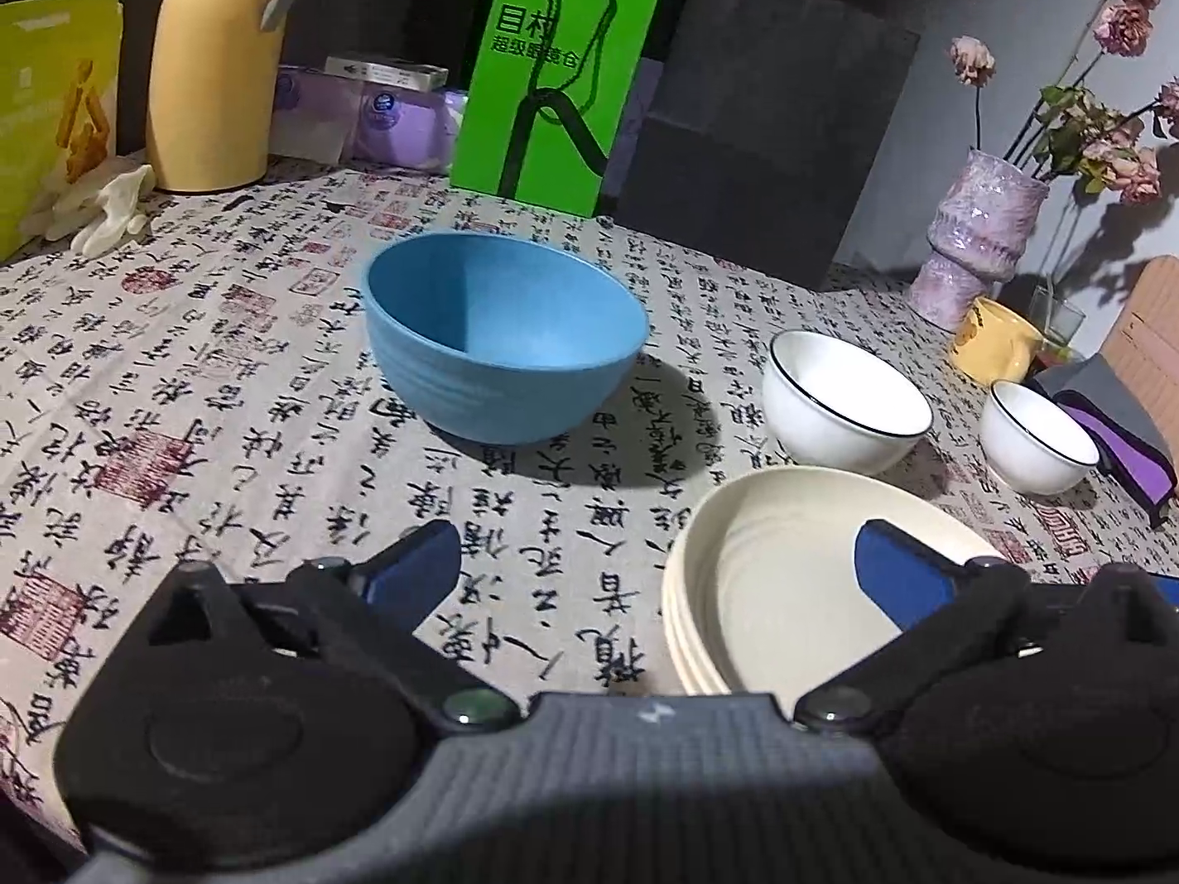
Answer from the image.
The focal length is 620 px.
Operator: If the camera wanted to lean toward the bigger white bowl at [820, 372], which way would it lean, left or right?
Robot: Right
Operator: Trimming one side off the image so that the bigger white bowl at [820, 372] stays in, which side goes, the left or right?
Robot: Left
